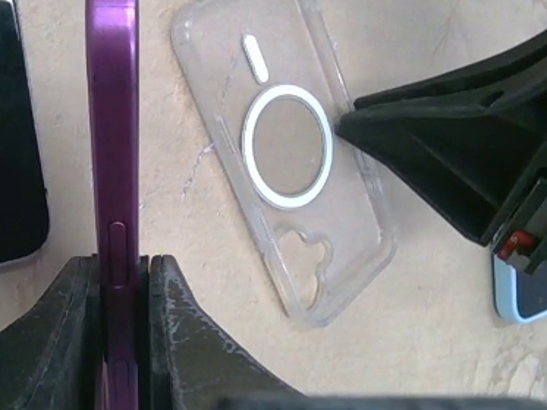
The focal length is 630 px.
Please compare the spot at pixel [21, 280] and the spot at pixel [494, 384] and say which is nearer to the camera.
The spot at pixel [21, 280] is closer to the camera.

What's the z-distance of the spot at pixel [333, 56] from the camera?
The depth is 0.302 m.

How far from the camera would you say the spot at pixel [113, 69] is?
It's roughly 0.085 m from the lens.

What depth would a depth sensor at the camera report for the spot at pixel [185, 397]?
It's 0.070 m away.

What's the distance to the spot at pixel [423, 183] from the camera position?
Roughly 0.282 m from the viewpoint.

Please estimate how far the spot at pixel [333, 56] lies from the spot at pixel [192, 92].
roughly 0.083 m

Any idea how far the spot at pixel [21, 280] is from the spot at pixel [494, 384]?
Roughly 0.301 m in a straight line.

